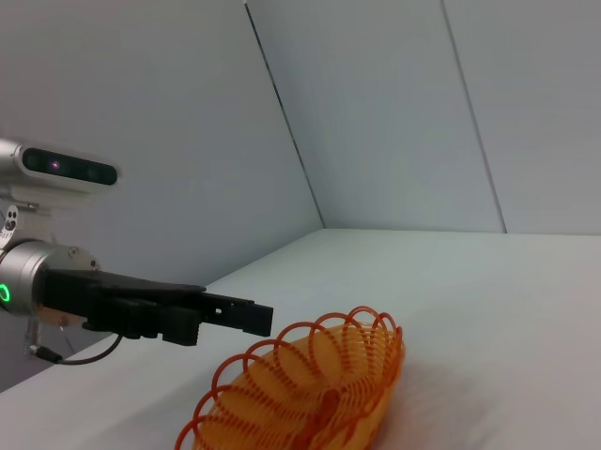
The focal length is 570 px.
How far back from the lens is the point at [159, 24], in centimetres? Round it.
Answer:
It's about 85 centimetres away.
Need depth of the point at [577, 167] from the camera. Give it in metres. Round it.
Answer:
About 0.55 metres from the camera.
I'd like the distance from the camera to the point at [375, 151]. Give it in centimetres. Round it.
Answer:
The camera is 80 centimetres from the point at [375, 151].
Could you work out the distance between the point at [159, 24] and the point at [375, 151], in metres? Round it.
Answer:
My estimate is 0.37 metres.
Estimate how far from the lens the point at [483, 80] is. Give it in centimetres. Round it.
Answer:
It's roughly 60 centimetres from the lens.
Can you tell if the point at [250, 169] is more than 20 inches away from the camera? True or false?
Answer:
true
